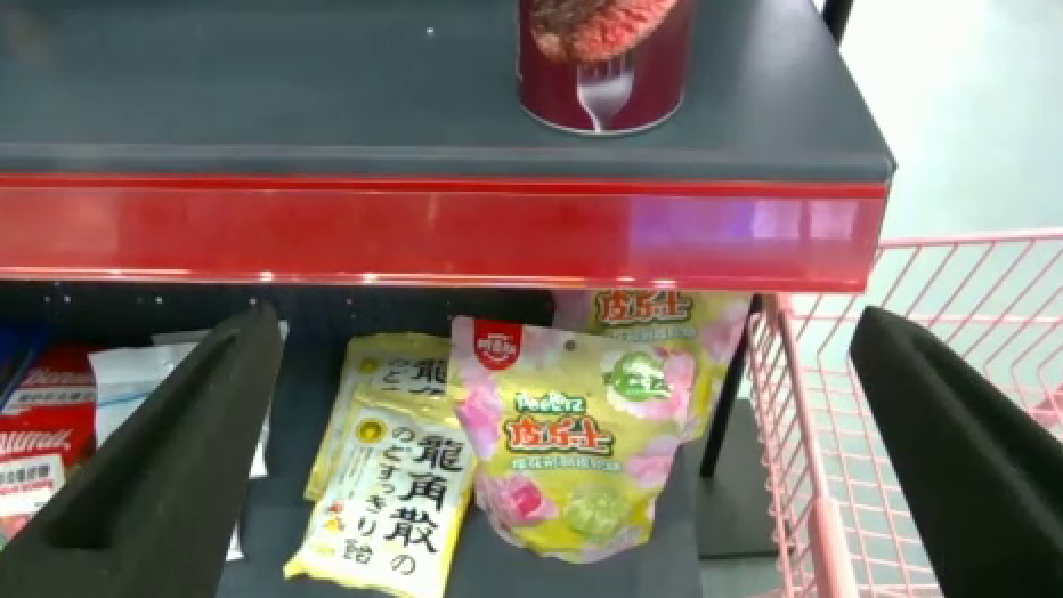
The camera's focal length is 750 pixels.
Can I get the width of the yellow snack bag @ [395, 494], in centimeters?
11.7cm
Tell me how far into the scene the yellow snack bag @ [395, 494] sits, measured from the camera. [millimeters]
632mm
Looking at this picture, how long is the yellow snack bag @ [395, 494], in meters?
0.182m
